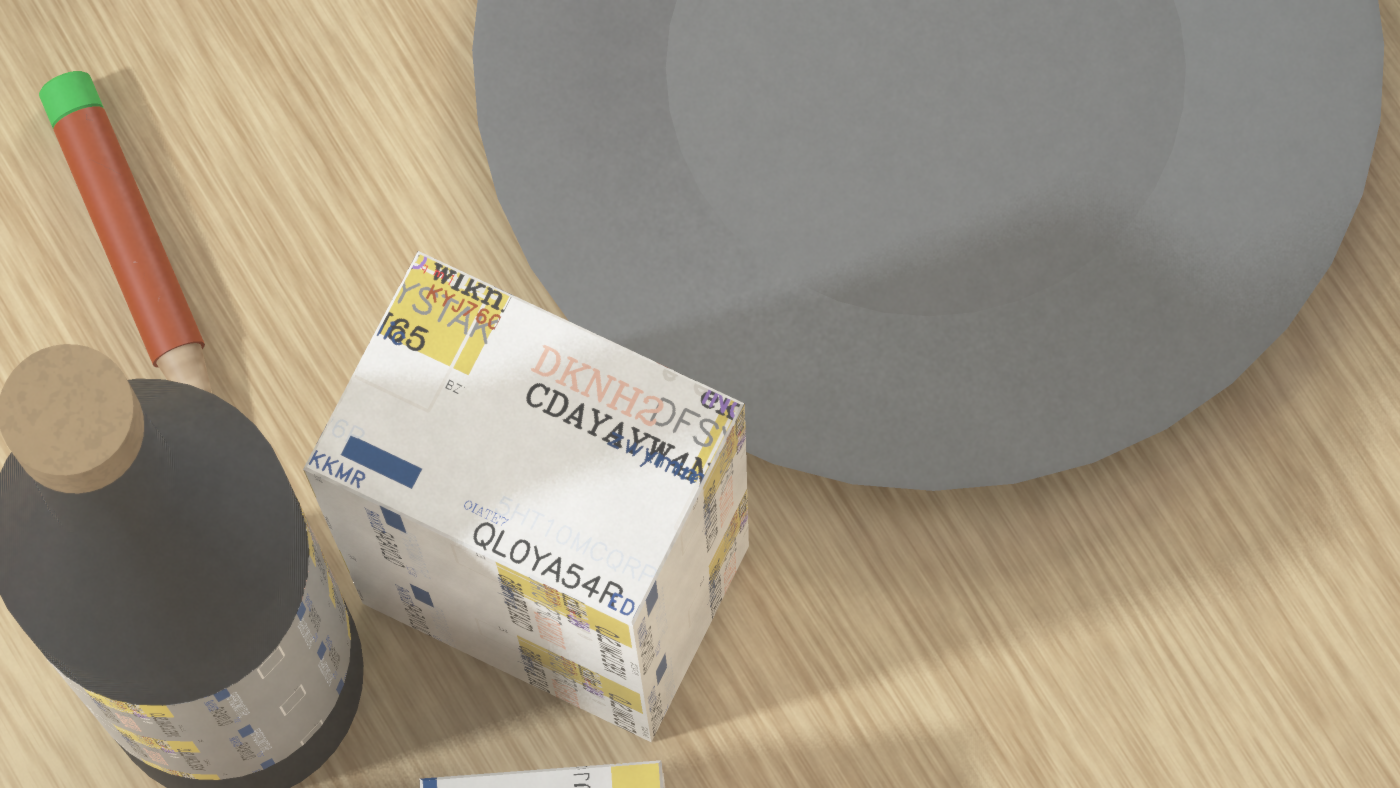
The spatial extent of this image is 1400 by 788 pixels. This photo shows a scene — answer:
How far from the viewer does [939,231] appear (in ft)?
4.162

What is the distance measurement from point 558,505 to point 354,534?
82 mm

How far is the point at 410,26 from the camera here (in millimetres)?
1292

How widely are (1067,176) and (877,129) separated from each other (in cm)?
5.8

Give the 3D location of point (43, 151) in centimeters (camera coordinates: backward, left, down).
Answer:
(-128.4, 19.6, -7.2)

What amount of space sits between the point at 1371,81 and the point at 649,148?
0.213 meters

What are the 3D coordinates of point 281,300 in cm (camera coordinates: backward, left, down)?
(-127.1, 12.3, -2.8)

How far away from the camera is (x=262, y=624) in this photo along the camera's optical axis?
1.063 metres

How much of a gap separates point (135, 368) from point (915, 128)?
0.241 metres

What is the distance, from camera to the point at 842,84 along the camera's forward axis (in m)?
1.281

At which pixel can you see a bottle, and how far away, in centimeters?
(171, 575), 102.5 centimeters

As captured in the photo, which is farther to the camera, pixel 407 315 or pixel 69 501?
pixel 407 315

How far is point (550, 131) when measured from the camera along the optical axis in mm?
1267

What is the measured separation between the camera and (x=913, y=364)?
1.253 metres

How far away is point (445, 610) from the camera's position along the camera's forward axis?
1188mm

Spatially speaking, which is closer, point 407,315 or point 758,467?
point 407,315

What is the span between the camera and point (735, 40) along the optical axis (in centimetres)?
128.5

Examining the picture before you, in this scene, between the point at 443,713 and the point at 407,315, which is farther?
the point at 443,713
